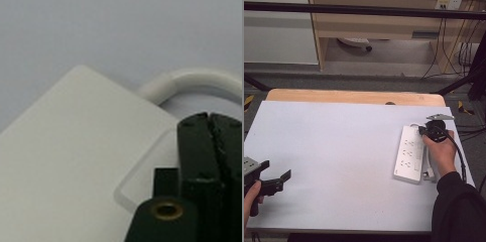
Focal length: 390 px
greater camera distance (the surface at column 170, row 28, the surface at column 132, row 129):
The surface at column 170, row 28.
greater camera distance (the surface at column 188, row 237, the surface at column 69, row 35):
The surface at column 69, row 35.
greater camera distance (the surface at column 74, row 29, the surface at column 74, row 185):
The surface at column 74, row 29.
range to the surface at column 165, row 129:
123 millimetres.
